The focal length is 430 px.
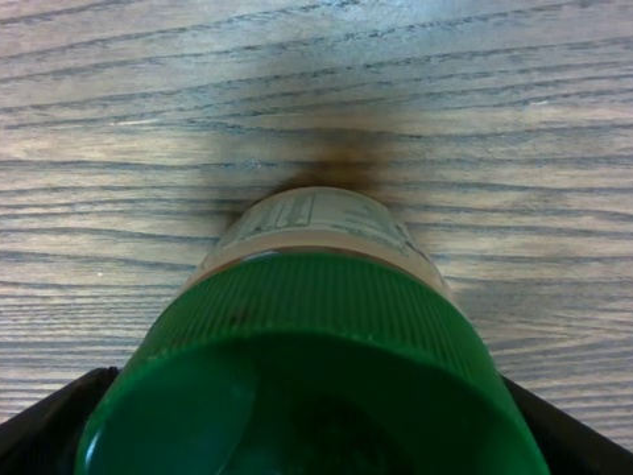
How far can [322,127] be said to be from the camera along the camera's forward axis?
12.2cm

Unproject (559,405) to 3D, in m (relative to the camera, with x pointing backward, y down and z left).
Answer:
(-0.147, 0.057, -0.082)

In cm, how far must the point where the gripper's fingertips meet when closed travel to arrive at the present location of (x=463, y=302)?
6.7

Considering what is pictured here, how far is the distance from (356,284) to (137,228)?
0.091 meters

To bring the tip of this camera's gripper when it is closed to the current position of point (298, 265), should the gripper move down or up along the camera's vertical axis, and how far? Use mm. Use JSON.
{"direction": "up", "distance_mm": 30}

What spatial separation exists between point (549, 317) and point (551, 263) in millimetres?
18

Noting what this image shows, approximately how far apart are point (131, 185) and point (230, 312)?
3.35 inches

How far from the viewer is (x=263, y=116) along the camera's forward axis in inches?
4.79

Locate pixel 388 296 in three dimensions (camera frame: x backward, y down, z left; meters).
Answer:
(-0.067, 0.009, -0.011)

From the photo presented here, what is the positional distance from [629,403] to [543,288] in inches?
2.09

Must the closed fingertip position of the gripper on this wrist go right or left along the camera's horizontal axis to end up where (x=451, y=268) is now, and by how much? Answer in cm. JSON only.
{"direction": "right", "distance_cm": 4.5}

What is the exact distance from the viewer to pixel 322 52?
0.116 m

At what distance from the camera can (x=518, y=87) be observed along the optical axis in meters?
0.118

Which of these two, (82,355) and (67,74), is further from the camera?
(82,355)

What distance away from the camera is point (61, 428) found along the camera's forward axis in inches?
2.77

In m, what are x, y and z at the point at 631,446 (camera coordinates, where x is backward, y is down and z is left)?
(-0.150, 0.072, -0.108)

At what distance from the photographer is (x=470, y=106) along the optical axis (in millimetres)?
120

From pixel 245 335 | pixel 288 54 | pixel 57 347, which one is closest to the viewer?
pixel 245 335

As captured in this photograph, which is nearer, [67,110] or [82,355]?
[67,110]

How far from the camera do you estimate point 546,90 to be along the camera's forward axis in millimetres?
118

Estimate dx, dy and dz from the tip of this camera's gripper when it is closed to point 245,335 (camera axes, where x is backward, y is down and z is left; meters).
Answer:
(0.039, -0.022, 0.005)

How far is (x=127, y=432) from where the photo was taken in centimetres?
6.0

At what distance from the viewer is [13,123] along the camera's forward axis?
0.406ft

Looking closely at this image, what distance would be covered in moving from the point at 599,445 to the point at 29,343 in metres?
0.165

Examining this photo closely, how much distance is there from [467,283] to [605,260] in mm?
41

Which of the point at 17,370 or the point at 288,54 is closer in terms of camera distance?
the point at 288,54

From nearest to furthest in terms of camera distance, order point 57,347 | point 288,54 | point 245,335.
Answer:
point 245,335
point 288,54
point 57,347
